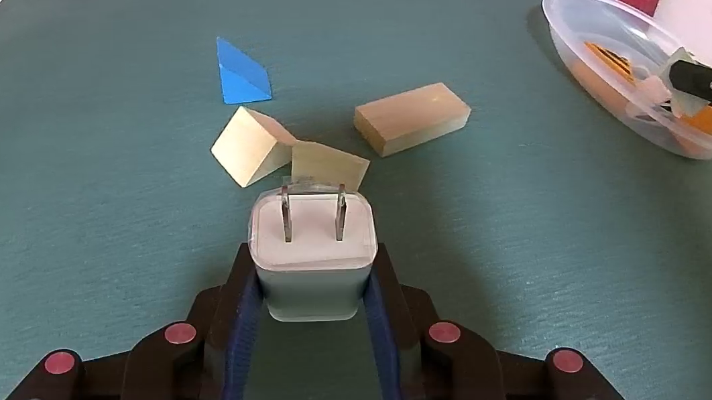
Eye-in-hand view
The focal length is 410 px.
1. Give me the width of the wooden block near (401, 121), please. No need to be exact.
approximately 3 cm
2. What's the z-distance of the wooden block near (401, 121) from the camera? No need to be exact.
approximately 20 cm
3. At what distance from the camera does the blue block near (245, 82) appear? No need to be exact.
approximately 21 cm
